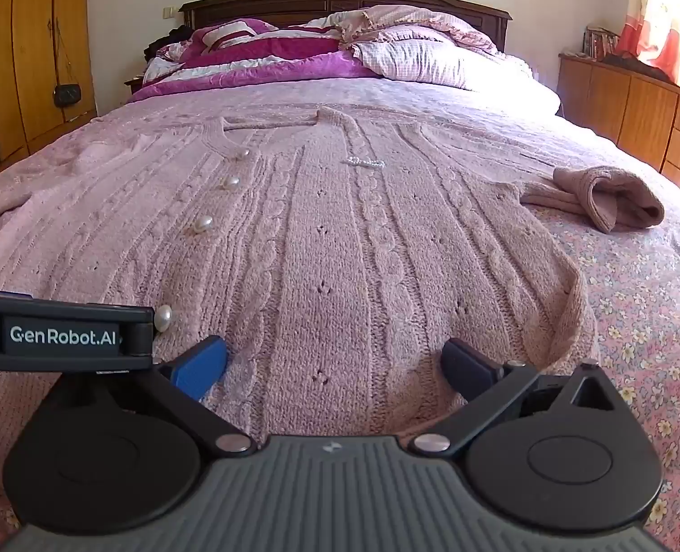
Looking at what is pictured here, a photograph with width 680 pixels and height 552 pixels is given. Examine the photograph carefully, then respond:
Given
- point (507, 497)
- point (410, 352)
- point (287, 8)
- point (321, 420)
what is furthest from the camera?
point (287, 8)

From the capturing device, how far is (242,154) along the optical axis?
305 mm

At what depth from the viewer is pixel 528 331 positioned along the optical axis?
0.499 ft

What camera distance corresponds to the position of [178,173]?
11.29 inches

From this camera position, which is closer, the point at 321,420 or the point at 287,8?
the point at 321,420

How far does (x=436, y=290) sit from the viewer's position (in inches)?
6.95

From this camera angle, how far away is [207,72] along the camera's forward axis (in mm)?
1314

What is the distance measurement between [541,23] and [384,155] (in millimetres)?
2352

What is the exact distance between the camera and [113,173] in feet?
0.978

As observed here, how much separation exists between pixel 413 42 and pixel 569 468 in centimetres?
138.0

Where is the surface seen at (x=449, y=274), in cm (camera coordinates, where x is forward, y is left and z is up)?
(18.5, -6.2, 0.1)

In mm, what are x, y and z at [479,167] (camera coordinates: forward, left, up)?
(311, -143, 110)

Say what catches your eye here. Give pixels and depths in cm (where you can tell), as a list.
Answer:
- floral bedspread (641, 298)
- low wooden cabinet (627, 104)
- magenta quilt (290, 59)
- cardigan (335, 253): 19.2 cm

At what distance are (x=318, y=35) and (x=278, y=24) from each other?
0.494m

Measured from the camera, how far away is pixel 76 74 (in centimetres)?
154.5

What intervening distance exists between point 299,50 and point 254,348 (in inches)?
64.65

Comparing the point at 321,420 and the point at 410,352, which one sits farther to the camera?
the point at 410,352

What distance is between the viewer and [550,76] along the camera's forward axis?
1.698m
